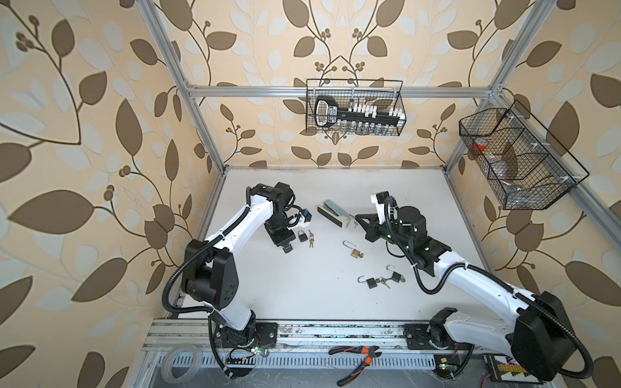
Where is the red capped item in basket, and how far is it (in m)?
(480, 144), 0.891 m
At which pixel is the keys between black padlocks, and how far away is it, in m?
(382, 280), 0.866 m
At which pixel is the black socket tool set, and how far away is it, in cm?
(350, 117), 84.0 cm
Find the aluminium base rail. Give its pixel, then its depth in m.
(298, 345), 0.738 m
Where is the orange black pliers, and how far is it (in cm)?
(371, 352), 71.6 cm
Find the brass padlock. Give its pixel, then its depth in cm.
(355, 253), 92.8 cm
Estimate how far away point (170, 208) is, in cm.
87.3
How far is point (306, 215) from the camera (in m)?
0.782
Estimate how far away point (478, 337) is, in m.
0.550
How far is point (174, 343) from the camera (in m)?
0.738
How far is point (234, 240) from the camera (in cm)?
48.6
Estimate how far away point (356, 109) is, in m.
0.841
